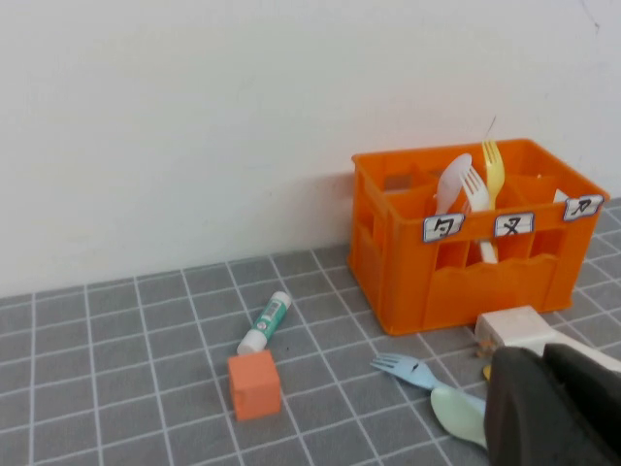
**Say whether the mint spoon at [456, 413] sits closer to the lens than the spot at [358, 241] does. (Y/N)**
Y

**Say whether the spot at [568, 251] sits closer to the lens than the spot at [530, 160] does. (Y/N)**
Y

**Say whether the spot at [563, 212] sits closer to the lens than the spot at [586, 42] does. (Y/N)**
Y

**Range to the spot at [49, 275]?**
629mm

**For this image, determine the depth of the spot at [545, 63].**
661mm

